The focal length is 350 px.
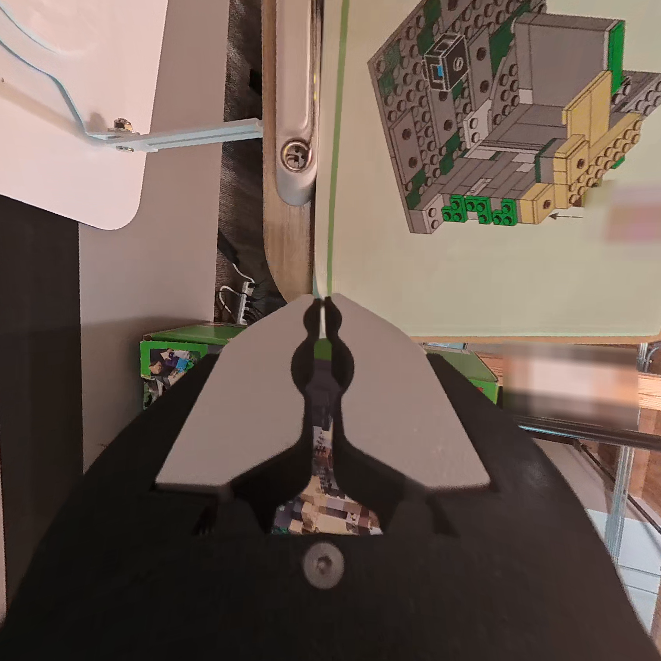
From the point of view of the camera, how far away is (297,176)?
0.12m

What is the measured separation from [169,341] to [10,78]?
6.79 inches

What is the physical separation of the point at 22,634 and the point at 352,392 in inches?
2.54

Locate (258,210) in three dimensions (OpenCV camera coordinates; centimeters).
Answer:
(-37.1, -62.5, 176.9)

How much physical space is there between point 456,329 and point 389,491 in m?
0.11

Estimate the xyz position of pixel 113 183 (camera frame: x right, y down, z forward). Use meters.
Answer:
(-0.149, -0.102, 0.233)

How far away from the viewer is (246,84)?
152.5 cm

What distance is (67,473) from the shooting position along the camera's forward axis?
235mm

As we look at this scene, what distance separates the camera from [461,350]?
0.30m

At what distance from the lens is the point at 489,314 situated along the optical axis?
16.2 cm

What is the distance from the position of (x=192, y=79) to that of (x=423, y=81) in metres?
0.26

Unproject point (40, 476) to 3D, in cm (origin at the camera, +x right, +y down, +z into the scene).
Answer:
(-18.3, 9.2, 21.8)

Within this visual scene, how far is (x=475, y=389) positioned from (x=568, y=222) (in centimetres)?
11.1

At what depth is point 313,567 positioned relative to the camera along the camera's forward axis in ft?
0.17

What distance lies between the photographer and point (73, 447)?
23.6 cm

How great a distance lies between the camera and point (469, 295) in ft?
0.51

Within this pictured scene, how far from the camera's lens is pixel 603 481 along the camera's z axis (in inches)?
172.70
